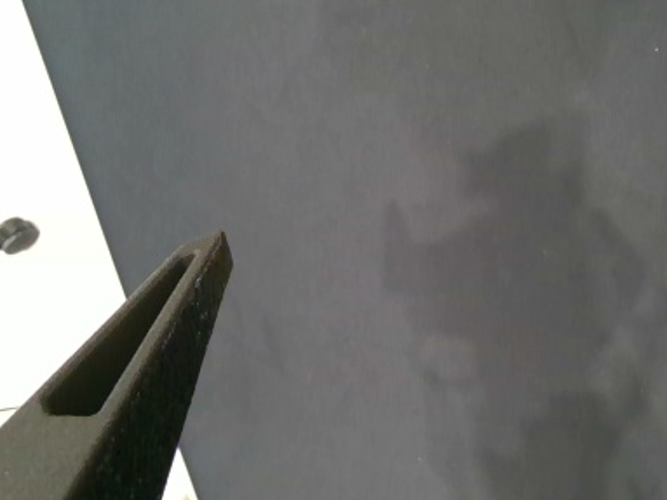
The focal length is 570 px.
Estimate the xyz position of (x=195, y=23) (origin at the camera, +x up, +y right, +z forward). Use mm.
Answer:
(121, -72, 318)

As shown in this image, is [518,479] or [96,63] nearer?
[518,479]

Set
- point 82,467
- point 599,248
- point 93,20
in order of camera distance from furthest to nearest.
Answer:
1. point 93,20
2. point 599,248
3. point 82,467

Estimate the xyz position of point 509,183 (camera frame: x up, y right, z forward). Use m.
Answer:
(0.034, 0.091, 0.284)

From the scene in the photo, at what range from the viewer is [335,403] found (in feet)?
1.13

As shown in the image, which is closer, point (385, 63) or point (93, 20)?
point (385, 63)

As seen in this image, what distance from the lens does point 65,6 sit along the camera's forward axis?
340mm

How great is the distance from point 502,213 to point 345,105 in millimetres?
100

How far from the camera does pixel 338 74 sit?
0.984 feet

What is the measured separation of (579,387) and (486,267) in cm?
8.5

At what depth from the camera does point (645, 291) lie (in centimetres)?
27.3

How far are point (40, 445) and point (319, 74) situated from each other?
0.26 metres

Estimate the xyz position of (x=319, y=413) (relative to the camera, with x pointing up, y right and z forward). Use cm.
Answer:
(-10.1, -0.7, 34.9)

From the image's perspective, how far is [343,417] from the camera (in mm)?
344

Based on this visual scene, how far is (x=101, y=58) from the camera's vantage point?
1.114 feet

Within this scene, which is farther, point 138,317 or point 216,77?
point 216,77

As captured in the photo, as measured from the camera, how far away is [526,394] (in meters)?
0.30

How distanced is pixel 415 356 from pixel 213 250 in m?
0.23

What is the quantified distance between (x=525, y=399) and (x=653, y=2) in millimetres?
211

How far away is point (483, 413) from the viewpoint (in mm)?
316

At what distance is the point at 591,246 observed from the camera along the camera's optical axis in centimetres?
27.7

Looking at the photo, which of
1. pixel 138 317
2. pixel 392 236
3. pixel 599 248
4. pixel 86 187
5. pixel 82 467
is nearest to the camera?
pixel 82 467

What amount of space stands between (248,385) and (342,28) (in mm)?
217
